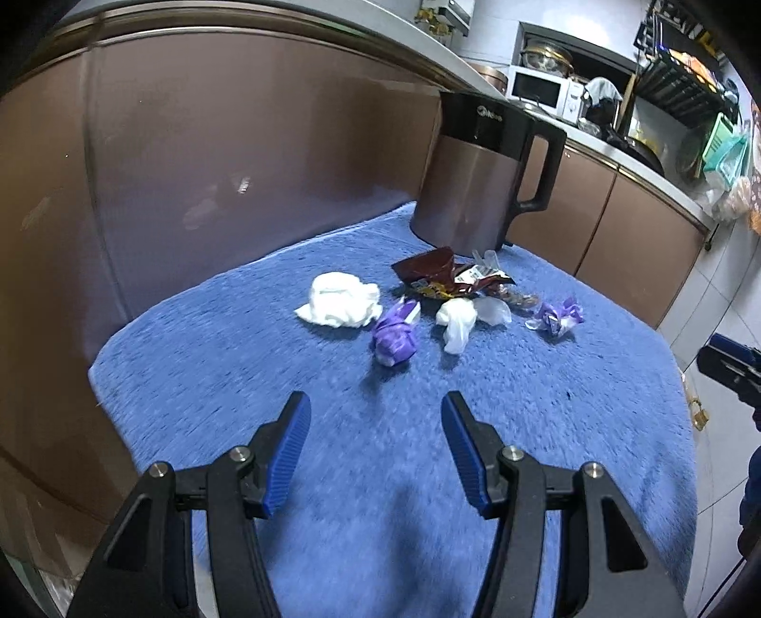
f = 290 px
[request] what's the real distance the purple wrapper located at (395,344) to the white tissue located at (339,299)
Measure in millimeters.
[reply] About 67mm.
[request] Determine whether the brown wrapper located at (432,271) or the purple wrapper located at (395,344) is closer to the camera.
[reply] The purple wrapper.
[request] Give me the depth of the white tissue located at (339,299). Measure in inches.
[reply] About 9.5in.
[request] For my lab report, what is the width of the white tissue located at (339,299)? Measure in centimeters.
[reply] About 6.4cm.
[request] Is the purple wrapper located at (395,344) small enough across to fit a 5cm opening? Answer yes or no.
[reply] Yes.
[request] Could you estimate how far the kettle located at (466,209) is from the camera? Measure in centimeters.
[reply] About 37.6cm.
